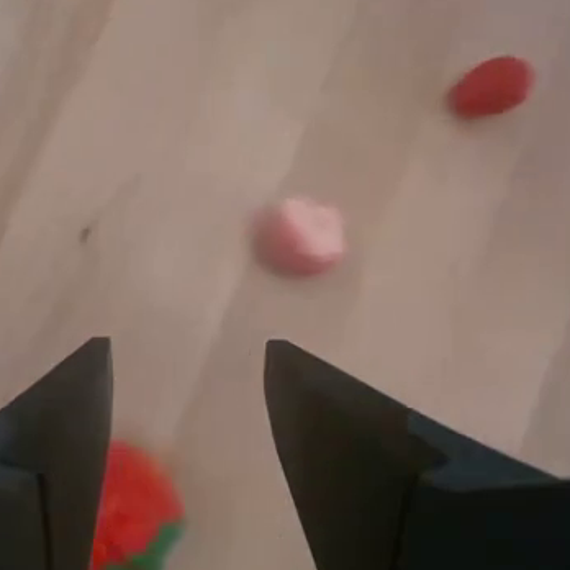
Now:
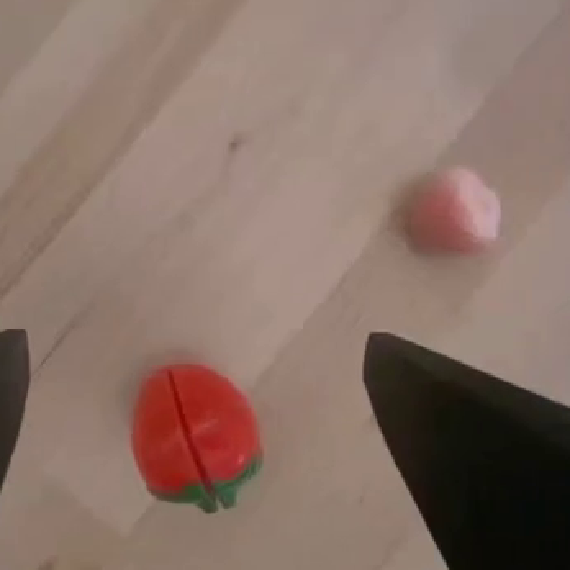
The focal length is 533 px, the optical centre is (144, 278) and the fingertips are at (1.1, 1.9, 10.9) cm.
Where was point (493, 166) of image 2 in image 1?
[327, 184]
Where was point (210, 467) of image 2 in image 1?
[124, 545]
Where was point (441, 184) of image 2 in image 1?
[277, 216]
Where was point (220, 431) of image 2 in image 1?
[128, 505]
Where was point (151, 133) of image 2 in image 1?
[11, 238]
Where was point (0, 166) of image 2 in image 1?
out of view
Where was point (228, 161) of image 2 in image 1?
[87, 244]
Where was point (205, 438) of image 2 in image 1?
[113, 515]
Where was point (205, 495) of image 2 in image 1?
out of view
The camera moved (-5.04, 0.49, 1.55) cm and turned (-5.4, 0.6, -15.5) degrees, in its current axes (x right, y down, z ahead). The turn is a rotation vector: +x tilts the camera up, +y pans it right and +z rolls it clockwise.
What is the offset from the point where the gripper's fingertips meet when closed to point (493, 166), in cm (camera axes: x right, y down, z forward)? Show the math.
In image 1: (327, 184)
Lens distortion: small
Corrected for the turn = (327, 184) rotated by (5.4, -0.6, 15.5) degrees = (349, 185)
Parallax in x = 349 - 493 = -144 px
Pixels from centre = 349 - 144 = 205 px
Depth = (focal length * move right - pixels from centre * move ahead) / parallax = (533 * (-5.04) - 205 * 1.55) / (-144) = (-2686.32 - 317.75) / (-144) = -3004.07 / (-144) = 20.9 cm
Right of the camera: about 13.9 cm
Down from the camera: about -4.5 cm
Offset = (right, down, depth) - fingertips = (13.9, -4.5, 20.9) - (1.1, 1.9, 10.9) = (12.8, -6.4, 10.0) cm
Between the fingers? no
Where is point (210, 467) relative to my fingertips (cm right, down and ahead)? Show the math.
In image 1: (124, 545)
Lens distortion: small
Corrected for the turn = (124, 545) rotated by (5.4, -0.6, 15.5) degrees = (58, 471)
Parallax in x = 58 - 210 = -152 px
Pixels from centre = 58 - 144 = -86 px
Depth = (focal length * move right - pixels from centre * move ahead) / parallax = (533 * (-5.04) - (-86) * 1.55) / (-152) = (-2686.32 - (-133.3)) / (-152) = -2553.02 / (-152) = 16.8 cm
Right of the camera = (x - centre x) * depth / focal length = (210 - 144) * 16.8 / 533 = 2.1 cm
Down from the camera = (y - centre y) * depth / focal length = (467 - 278) * 16.8 / 533 = 6.0 cm
Offset = (right, down, depth) - fingertips = (2.1, 6.0, 16.8) - (1.1, 1.9, 10.9) = (1.0, 4.1, 5.9) cm
Between the fingers? no
